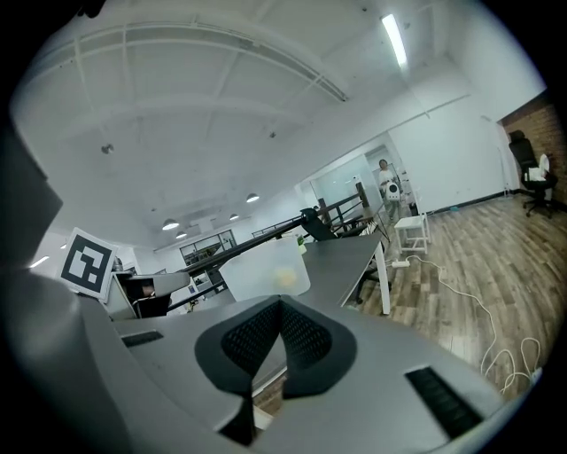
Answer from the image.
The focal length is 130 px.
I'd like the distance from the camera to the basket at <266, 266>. 0.51 m
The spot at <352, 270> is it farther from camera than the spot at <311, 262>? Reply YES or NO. NO
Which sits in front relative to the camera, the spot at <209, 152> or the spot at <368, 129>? The spot at <368, 129>
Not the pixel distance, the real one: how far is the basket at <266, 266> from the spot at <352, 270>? 0.39 m
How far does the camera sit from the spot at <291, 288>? 0.53 m
